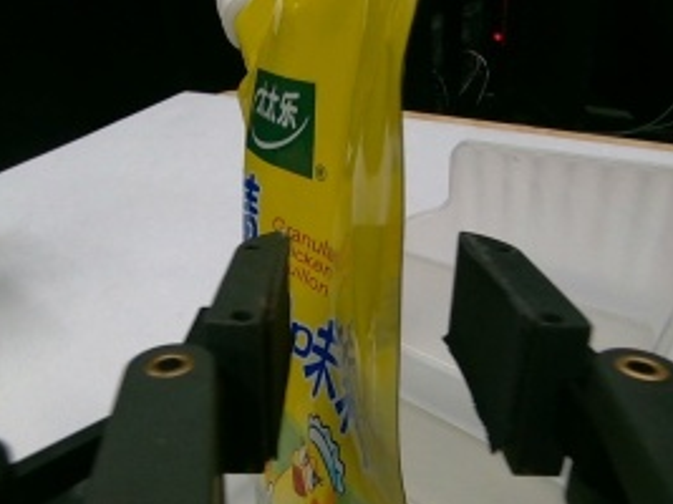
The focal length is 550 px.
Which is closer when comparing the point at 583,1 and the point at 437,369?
the point at 437,369

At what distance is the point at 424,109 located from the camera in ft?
5.493

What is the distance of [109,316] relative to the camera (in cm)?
35.0

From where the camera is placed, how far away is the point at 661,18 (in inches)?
61.52

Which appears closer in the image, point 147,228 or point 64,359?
point 64,359

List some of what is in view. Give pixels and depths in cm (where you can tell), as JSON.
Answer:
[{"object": "tray", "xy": [598, 207], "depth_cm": 24.8}, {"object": "pouch", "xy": [333, 107]}]

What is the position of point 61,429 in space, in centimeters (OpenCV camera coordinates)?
(-14.1, 9.1, 27.6)

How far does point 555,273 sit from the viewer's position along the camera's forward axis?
0.894 ft

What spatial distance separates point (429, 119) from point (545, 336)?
49.6cm

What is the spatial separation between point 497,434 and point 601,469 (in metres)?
0.018

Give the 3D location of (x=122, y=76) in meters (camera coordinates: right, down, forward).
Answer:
(-0.491, -0.401, 1.241)

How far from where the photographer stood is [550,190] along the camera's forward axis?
0.843ft

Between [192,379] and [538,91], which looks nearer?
[192,379]

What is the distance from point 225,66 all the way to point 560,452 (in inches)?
59.47

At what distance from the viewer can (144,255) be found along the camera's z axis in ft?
1.337

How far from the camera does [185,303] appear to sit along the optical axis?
35.0 centimetres

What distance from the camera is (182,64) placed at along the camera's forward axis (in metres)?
1.364

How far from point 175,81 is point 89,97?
0.775 feet
